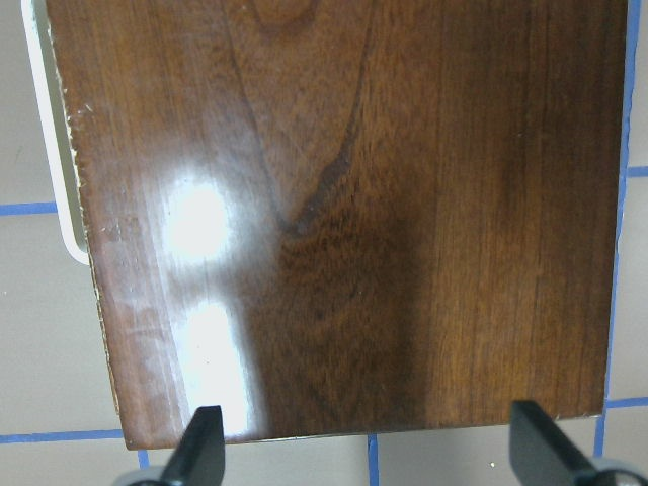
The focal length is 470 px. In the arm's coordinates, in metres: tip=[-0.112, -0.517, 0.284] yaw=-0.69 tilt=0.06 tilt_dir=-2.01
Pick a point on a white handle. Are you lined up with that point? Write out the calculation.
White handle: pixel (53, 132)
Where the gripper would land: (348, 325)
Gap right in the picture ≈ -0.169 m
Gap up in the picture ≈ 0.106 m
Picture right, in the arm's axes = (cos(yaw), sin(yaw)) = (cos(-0.69), sin(-0.69)) = (0.771, -0.637)
Picture up, in the arm's axes = (-sin(yaw), cos(yaw)) = (0.637, 0.771)
Move = gap right × picture right + gap up × picture up = -0.169 × (0.771, -0.637) + 0.106 × (0.637, 0.771) = (-0.063, 0.189) m
Goal = tip + move = (-0.112, -0.517) + (-0.063, 0.189) = (-0.175, -0.328) m
Distance to move = √((-0.063)² + 0.189²) = 0.199 m
Lined up (within 0.02 m)? 0.199 ≥ 0.02, so no
